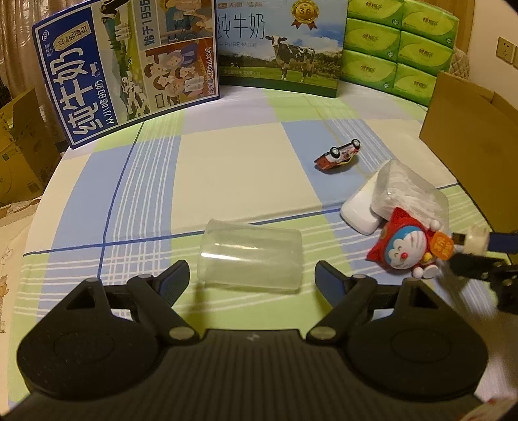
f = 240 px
**Tell me the width of the toy car at (337, 157) in the real world.**
The toy car at (337, 157): about 0.022 meters.

